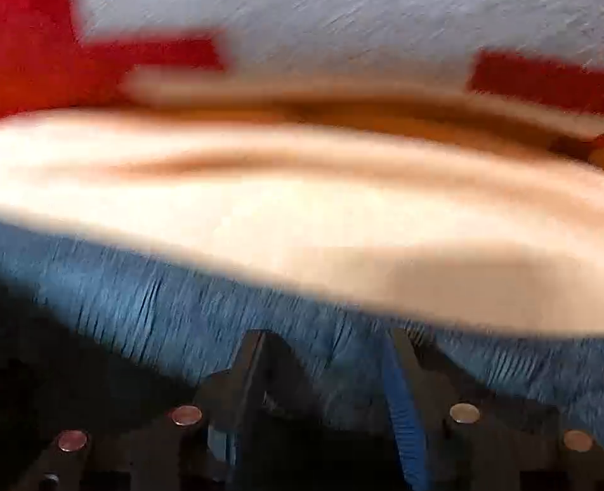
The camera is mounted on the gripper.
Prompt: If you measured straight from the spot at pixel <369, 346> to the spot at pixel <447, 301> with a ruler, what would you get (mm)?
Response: 32 mm

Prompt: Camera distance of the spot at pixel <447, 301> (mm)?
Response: 130 mm

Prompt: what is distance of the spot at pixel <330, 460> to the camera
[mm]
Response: 123 mm

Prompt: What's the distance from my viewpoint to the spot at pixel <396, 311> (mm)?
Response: 133 mm

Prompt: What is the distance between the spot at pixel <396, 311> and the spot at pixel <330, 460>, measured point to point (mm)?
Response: 59 mm

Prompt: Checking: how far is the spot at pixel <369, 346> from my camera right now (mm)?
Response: 133 mm

